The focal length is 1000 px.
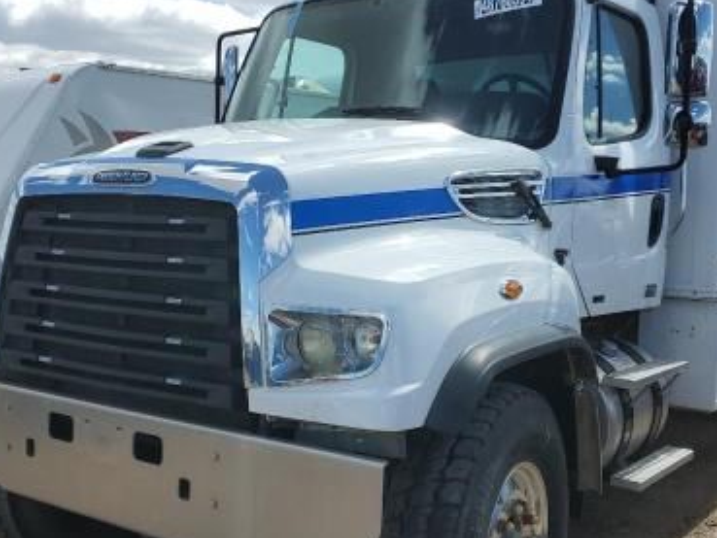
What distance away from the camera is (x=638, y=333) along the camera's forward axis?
5.72 metres

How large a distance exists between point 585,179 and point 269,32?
6.43 ft

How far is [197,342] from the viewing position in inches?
131

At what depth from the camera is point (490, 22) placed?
181 inches

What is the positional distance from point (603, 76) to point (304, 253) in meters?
2.13

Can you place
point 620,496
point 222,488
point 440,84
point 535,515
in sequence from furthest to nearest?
point 620,496 > point 440,84 > point 535,515 > point 222,488

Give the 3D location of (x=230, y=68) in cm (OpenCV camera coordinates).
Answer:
(-73, -114, 583)

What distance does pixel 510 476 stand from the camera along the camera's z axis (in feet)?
11.8

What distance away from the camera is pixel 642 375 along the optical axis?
191 inches

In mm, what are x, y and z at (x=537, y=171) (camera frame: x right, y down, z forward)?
(758, -411, 4234)

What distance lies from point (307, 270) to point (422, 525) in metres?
0.89

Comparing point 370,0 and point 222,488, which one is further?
point 370,0

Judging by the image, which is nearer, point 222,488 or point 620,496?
point 222,488

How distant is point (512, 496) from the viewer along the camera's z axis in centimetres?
363

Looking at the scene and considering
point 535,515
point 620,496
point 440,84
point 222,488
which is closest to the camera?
point 222,488

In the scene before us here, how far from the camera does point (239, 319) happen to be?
10.5 ft

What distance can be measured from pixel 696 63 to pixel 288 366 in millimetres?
2727

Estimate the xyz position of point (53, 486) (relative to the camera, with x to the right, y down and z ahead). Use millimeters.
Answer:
(-1091, 781, 3641)

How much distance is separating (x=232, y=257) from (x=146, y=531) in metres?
0.98

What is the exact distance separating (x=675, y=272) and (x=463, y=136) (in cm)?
206

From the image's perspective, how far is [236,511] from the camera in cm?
312

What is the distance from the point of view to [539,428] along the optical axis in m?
3.62

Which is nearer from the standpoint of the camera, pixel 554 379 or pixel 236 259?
pixel 236 259
